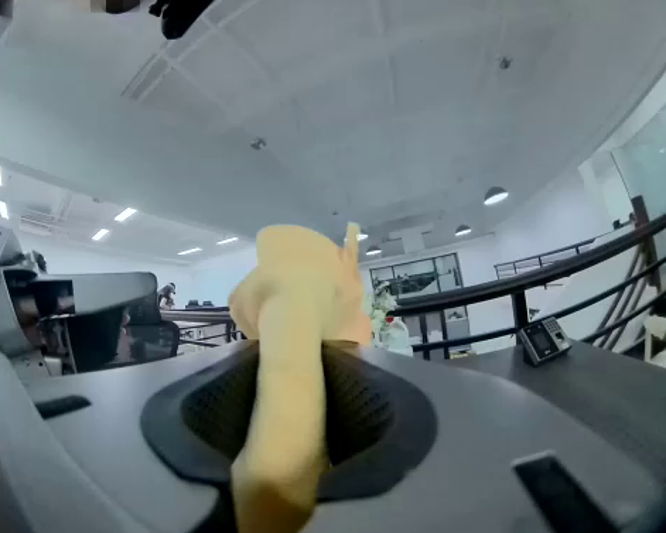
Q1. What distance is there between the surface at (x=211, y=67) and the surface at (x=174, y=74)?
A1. About 44.4 cm

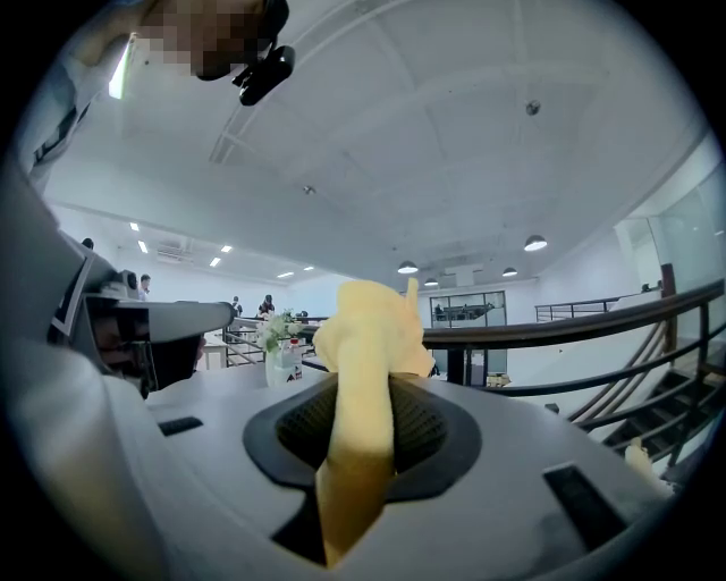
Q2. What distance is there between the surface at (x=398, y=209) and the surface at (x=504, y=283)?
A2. About 456.9 cm

